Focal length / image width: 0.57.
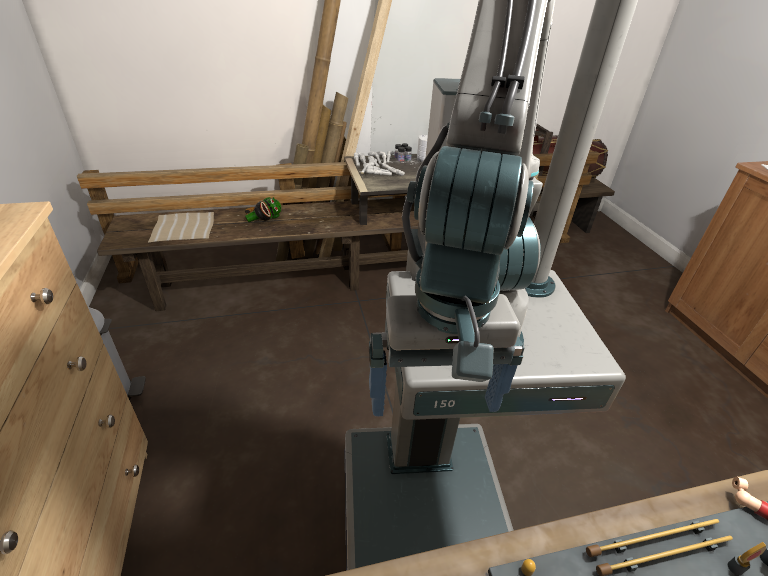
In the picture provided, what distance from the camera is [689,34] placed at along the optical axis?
2.47m

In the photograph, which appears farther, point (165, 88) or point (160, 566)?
point (165, 88)

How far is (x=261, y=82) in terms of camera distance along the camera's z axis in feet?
7.40

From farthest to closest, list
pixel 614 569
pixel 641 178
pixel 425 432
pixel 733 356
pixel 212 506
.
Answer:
1. pixel 641 178
2. pixel 733 356
3. pixel 212 506
4. pixel 425 432
5. pixel 614 569

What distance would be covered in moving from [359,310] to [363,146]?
3.240ft

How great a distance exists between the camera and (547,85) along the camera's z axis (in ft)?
8.59

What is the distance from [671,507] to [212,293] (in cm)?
209.0

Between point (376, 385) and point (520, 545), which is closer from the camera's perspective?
point (376, 385)

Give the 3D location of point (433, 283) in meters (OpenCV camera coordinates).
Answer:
(0.038, -0.003, 0.344)

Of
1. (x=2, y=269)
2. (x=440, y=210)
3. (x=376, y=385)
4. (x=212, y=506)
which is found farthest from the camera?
(x=212, y=506)

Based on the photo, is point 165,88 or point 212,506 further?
point 165,88

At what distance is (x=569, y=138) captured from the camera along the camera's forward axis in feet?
2.27

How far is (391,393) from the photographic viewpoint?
5.964ft

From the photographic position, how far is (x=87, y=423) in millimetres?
1092

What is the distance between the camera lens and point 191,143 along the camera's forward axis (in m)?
2.35

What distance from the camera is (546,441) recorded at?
166.9 centimetres

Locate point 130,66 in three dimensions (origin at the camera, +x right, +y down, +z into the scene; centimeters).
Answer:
(-118.2, -103.3, 208.8)

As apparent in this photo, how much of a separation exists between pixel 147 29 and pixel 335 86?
883 millimetres

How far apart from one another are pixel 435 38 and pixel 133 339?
208.6cm

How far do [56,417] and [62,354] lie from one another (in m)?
0.14

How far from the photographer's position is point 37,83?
6.301ft

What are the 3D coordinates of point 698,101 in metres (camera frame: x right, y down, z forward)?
(1.726, -1.024, 2.459)

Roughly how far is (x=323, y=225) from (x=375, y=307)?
484mm
